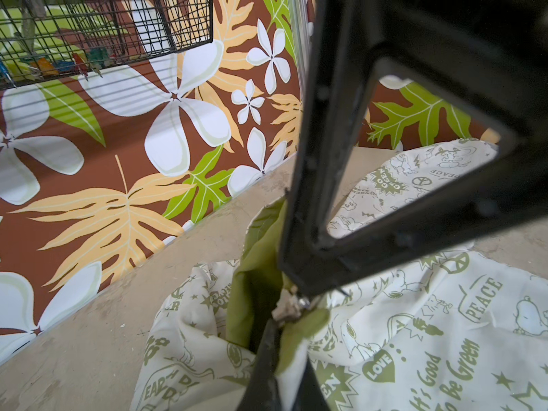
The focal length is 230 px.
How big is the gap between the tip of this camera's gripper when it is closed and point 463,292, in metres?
0.240

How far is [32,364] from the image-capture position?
30.2 centimetres

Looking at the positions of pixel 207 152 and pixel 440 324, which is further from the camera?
pixel 207 152

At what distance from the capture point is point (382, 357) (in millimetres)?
212

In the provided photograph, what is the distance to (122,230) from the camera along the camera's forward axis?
1.377ft

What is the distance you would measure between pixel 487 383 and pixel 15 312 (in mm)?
566

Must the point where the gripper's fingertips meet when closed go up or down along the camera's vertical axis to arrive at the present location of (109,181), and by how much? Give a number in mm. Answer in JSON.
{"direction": "up", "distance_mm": 87}

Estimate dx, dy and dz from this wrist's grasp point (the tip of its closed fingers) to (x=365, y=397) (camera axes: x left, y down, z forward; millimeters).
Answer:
(-74, 103, 98)

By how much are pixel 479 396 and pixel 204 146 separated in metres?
0.510

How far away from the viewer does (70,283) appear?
1.255 ft

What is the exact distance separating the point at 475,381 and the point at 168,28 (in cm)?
54.9

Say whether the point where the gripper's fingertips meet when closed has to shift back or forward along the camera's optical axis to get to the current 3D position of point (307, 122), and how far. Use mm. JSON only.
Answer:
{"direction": "back", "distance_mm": 47}

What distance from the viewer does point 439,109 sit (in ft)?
1.587

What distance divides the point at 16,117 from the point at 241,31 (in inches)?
16.03

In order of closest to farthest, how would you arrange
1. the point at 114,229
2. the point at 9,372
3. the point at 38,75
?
1. the point at 38,75
2. the point at 9,372
3. the point at 114,229

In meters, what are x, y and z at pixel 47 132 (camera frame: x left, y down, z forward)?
(0.313, -0.094, 0.327)

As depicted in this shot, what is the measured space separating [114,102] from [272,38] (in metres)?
0.384

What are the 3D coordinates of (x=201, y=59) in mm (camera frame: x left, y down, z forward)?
(139, -265, 449)

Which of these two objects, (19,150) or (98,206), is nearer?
(19,150)

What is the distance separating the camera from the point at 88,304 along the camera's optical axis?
1.201 feet

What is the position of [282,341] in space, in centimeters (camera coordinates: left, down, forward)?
(-0.3, 4.4, 8.0)

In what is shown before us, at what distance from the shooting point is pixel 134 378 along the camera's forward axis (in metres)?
0.256

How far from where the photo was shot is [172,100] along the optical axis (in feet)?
1.410

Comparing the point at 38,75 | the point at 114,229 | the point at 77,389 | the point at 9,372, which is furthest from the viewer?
the point at 114,229

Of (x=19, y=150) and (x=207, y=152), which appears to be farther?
(x=207, y=152)

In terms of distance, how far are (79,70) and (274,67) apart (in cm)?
44.2

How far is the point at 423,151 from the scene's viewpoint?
46.3cm
